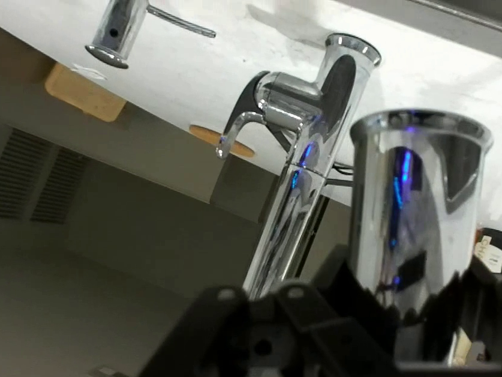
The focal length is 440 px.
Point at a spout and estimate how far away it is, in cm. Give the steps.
Pixel: (419, 147)
Endpoints: (419, 312), (421, 110)
Size in pixels = sqrt((421 - 419)^2 + (312 - 110)^2) = 202 px
Physical size: about 6.0 cm
Depth = focal length * physical size / size in pixels = 440 * 6.0 / 202 = 13.1 cm
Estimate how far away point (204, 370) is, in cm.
9.3
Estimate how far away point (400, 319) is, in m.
0.131
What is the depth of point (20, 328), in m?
4.001
